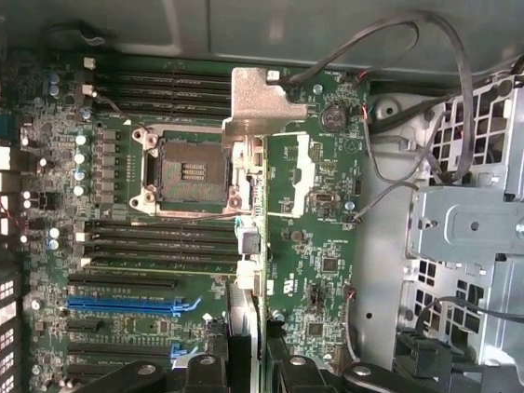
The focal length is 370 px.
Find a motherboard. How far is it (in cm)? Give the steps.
Position in the image: (158, 227)
Edge pixels: (18, 229), (354, 246)
Span in pixels = sqrt((354 - 18)^2 + (246 - 229)^2) = 336 px
Physical span ≈ 28.5 cm
Depth = focal length * physical span / span in pixels = 370 * 28.5 / 336 = 31.4 cm
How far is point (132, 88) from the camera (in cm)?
29.8
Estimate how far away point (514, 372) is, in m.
0.25
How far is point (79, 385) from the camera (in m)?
0.32
